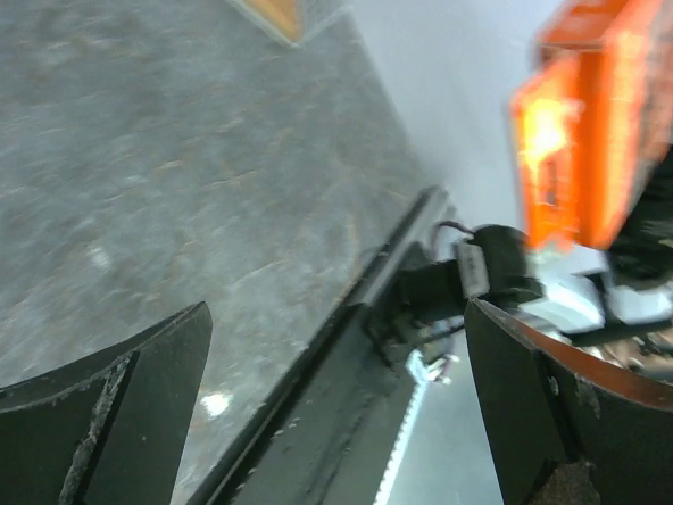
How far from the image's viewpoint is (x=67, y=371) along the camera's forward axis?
3.55 inches

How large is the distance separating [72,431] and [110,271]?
0.188 m

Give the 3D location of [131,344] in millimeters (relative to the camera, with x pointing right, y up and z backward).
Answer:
(-49, -22, -106)

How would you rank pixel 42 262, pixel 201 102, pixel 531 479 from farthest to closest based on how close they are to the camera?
pixel 201 102, pixel 42 262, pixel 531 479

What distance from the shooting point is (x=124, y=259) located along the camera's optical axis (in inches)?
9.88

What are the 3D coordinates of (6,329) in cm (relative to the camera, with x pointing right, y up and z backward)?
(-14.6, -3.4, -19.6)

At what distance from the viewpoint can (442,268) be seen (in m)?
0.461

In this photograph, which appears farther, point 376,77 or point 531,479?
point 376,77

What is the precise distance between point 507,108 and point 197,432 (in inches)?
24.20

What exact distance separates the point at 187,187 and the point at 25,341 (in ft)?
0.458

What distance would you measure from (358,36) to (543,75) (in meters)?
0.581

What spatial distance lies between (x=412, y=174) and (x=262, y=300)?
1.295ft

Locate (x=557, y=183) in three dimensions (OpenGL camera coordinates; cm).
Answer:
(8.2, 2.6, -16.4)

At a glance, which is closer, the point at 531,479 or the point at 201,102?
the point at 531,479

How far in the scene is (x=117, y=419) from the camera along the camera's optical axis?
87mm

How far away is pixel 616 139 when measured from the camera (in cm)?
15.5

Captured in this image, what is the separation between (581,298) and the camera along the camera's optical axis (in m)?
0.502

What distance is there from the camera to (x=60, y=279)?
22.1 centimetres

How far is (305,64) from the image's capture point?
49.4 cm

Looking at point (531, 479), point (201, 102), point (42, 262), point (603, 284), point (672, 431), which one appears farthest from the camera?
point (603, 284)

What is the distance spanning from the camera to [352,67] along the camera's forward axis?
1.972 feet

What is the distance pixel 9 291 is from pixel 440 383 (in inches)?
17.01

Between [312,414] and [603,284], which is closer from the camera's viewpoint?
[312,414]
